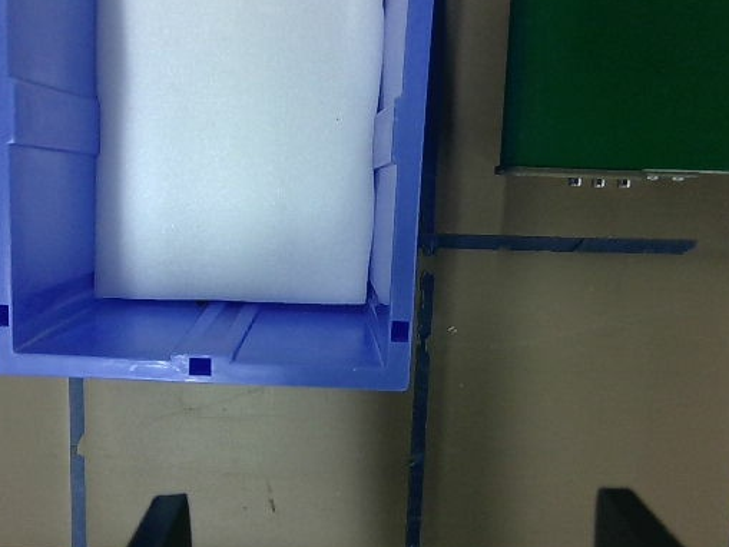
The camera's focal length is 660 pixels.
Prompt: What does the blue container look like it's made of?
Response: rigid plastic

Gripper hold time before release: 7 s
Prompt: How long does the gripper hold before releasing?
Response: The gripper holds for 7 s before releasing.

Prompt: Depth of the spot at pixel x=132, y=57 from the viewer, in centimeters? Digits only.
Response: 39.3

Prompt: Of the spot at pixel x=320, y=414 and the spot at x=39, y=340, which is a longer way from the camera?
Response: spot at pixel x=320, y=414

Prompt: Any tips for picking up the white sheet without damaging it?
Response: Grip it gently by an edge, since it looks soft and could dent or tear.

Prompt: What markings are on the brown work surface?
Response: strips of dark tape

